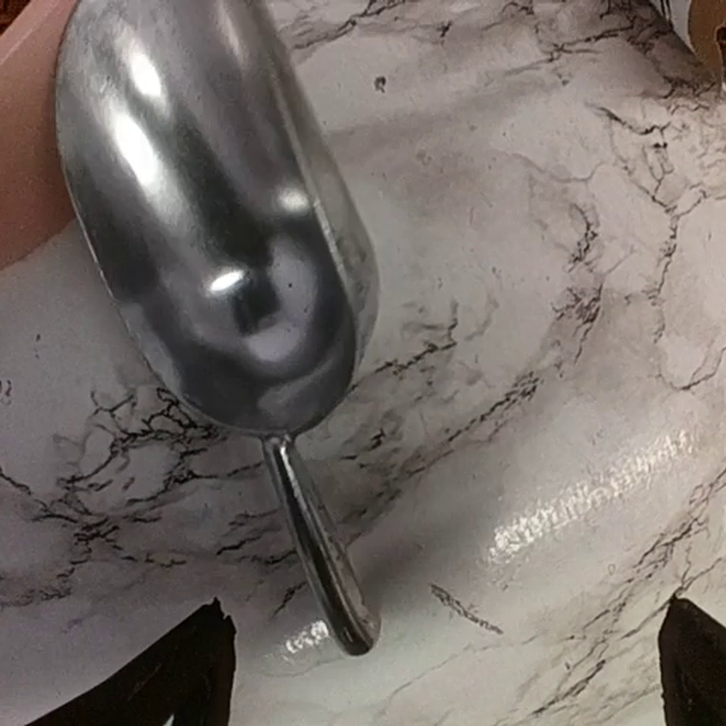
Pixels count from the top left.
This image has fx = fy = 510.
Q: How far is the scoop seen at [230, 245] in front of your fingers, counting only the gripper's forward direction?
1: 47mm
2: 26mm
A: 1: 47mm
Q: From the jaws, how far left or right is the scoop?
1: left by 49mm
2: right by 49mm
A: 1: left by 49mm
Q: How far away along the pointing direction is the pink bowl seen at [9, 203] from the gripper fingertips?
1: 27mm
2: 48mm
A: 2: 48mm
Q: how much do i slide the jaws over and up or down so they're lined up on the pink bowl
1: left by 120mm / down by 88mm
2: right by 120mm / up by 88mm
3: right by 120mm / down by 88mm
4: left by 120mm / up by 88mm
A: 4: left by 120mm / up by 88mm
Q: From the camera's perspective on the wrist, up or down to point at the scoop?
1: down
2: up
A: 2: up
